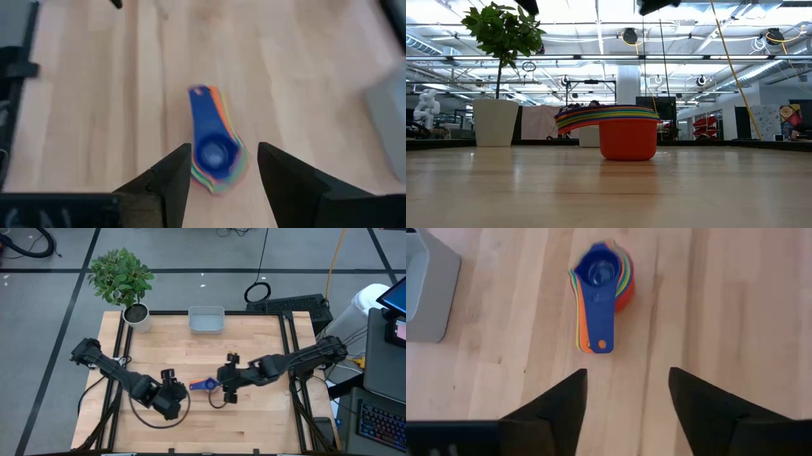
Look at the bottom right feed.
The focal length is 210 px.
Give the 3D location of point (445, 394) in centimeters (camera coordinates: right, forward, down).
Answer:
(-28.9, 35.4, 8.7)

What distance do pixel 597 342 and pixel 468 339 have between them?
263 millimetres

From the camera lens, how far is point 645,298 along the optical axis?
30.4cm

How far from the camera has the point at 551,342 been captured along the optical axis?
1.067 feet

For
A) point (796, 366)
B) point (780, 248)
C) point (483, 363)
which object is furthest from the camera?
point (483, 363)

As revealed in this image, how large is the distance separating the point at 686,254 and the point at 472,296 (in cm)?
37.5

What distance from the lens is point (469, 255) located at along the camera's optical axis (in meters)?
0.387

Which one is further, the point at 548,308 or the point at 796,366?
the point at 548,308

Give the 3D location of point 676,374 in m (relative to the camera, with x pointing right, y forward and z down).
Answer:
(0.031, 0.098, 0.015)

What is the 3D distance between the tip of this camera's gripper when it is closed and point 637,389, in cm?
18.5

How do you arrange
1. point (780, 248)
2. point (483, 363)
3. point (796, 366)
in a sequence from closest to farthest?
point (796, 366)
point (780, 248)
point (483, 363)

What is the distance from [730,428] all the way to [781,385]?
0.862ft

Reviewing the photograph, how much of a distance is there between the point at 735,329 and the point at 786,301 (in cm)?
7.2

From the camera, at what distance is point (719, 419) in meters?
0.065

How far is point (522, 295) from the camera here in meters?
0.349

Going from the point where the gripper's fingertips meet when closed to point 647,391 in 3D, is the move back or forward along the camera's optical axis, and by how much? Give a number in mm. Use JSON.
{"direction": "forward", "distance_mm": 175}

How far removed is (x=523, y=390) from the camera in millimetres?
324

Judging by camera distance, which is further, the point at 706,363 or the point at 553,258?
the point at 553,258

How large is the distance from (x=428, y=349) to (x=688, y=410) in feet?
1.539

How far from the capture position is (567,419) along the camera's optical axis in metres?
0.072

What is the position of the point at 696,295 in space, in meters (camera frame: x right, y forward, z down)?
(0.121, 0.289, -0.068)

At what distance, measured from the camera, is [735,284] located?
280 millimetres

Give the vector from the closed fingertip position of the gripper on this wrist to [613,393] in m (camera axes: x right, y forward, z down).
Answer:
(-0.007, 0.184, 0.051)

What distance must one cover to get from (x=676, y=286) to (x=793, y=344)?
16.4 centimetres

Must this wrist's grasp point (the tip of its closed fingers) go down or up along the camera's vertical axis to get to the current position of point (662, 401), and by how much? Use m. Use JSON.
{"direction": "down", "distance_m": 0.058}

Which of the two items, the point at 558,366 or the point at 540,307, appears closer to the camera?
the point at 558,366

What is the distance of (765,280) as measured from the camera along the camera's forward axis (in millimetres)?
273
